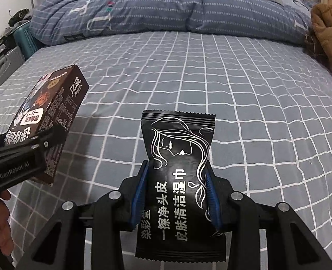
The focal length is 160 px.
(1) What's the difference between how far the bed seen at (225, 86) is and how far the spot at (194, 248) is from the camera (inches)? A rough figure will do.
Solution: 8 inches
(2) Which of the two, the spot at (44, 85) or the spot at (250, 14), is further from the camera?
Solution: The spot at (250, 14)
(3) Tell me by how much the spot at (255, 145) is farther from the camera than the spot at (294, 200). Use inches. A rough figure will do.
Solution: 2 inches
